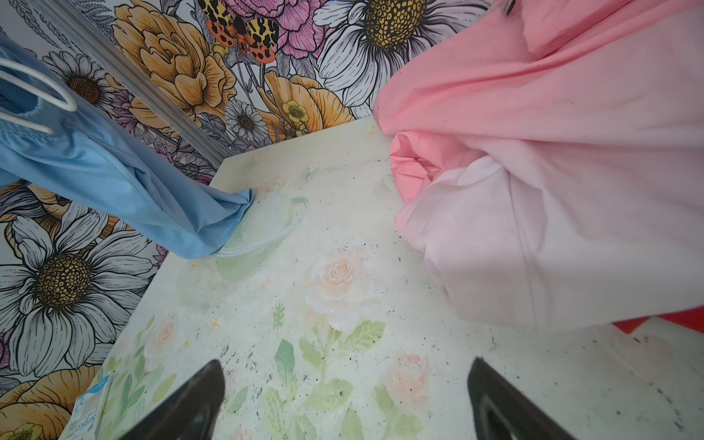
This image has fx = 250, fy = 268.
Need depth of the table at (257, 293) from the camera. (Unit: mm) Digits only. 410
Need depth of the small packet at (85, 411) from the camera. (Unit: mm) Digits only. 468
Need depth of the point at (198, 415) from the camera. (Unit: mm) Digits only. 77
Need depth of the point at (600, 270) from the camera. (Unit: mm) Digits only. 127
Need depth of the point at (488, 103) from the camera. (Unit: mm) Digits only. 222
